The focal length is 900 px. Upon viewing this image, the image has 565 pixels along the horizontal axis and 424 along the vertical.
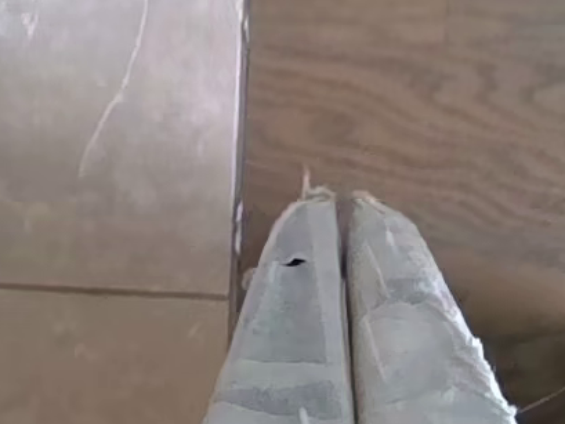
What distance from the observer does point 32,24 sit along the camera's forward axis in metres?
0.586

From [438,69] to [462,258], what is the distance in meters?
0.125

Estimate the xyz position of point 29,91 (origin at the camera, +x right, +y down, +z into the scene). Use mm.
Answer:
(-167, -79, 586)

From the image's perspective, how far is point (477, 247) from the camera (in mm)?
585

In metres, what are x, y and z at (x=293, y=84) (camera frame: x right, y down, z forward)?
(0.008, -0.083, 0.586)

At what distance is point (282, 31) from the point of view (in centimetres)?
58.6

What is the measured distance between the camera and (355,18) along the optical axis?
58.6 centimetres

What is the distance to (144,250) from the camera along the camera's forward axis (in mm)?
586

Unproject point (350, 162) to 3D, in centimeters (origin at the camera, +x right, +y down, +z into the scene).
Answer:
(4.6, -3.2, 58.6)

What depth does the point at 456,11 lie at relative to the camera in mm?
585

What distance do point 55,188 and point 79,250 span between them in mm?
44

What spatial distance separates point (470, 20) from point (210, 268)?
0.772ft

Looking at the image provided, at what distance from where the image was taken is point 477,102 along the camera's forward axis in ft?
1.920

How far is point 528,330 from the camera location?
58.5cm

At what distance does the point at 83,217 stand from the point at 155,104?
3.51 inches

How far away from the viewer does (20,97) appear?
1.923 feet
